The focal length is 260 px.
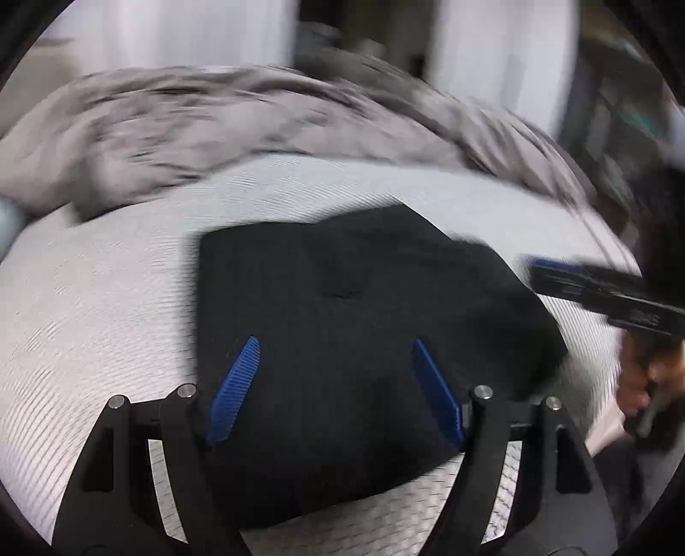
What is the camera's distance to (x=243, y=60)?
48.22 inches

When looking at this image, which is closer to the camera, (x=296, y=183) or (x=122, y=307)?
(x=122, y=307)

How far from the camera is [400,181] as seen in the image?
0.526 metres

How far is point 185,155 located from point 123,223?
7.91 inches

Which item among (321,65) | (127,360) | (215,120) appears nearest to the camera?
(127,360)

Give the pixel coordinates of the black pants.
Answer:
(351, 325)

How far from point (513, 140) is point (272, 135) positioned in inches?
24.39

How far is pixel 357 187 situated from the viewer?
1.555ft

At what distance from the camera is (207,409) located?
65 millimetres

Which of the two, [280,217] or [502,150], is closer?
[280,217]

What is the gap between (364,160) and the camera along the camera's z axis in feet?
1.908

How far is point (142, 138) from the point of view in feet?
1.421

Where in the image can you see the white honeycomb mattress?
(98, 299)

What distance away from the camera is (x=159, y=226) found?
34.6 cm

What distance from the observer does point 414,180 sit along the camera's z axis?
53.6cm

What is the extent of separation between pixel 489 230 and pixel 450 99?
1.418 ft

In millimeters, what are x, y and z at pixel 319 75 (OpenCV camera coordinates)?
(-53, -664, 711)

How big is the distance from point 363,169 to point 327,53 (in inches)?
23.09

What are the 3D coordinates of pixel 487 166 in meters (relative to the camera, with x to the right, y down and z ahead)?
(0.409, -0.280, 0.578)
